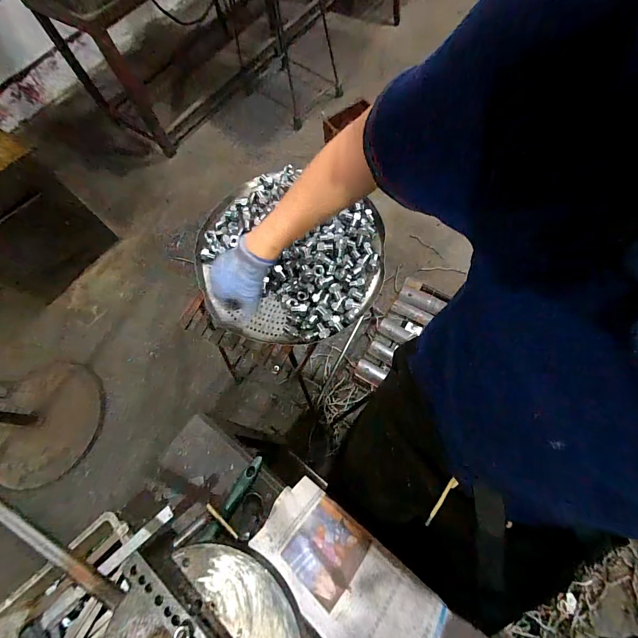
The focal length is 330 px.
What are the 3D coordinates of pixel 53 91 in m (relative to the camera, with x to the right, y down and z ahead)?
(-1.609, -1.380, 2.010)

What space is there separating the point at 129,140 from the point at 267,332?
76.18 inches

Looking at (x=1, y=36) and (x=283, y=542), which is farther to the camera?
(x=1, y=36)

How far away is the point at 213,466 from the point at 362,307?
14.23 inches

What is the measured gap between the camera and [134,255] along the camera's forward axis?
160.9cm

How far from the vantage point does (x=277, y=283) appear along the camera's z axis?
2.144 feet

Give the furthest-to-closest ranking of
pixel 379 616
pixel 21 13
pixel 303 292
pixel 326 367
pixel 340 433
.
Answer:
pixel 21 13 > pixel 326 367 > pixel 340 433 > pixel 303 292 > pixel 379 616

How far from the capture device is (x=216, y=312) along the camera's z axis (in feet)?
2.13

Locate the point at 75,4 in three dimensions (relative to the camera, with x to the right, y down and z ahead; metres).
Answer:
(-0.932, -1.203, 1.265)

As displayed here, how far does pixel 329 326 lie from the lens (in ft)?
1.93

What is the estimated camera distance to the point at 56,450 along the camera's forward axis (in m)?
1.22

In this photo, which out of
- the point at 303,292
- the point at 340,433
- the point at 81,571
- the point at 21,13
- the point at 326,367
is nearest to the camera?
the point at 81,571

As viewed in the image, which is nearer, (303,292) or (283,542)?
(283,542)

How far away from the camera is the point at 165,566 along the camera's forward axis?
1.068ft

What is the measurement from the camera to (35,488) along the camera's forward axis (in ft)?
3.98

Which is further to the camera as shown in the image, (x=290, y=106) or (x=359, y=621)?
(x=290, y=106)

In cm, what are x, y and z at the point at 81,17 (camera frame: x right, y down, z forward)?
(-94.5, -119.7, 131.6)

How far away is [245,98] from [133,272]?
3.770 feet

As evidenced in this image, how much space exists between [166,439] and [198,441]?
3.272 feet

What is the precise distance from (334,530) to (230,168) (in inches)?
71.70

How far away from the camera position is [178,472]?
48.4 centimetres

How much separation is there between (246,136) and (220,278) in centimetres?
162.9

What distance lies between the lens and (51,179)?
140.7cm
